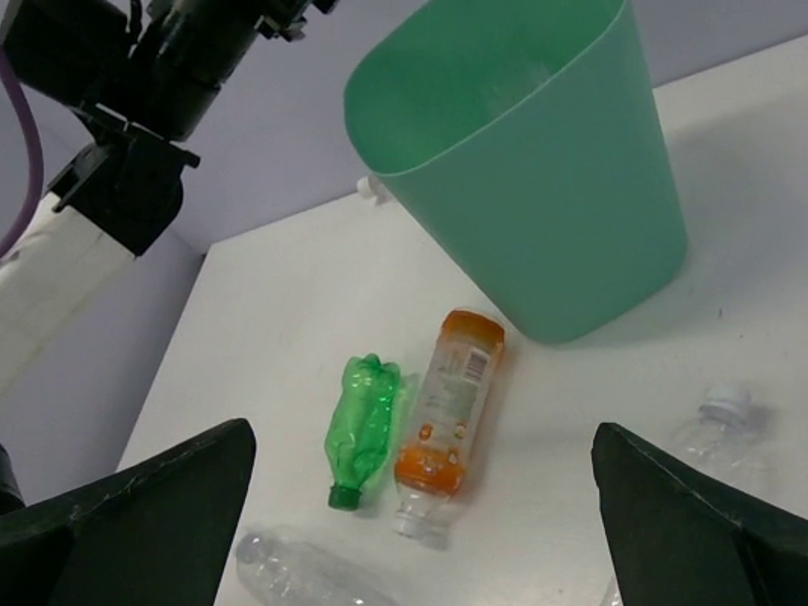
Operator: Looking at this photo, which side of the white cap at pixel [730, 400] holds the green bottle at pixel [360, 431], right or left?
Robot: left
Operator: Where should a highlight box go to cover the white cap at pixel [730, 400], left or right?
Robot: right
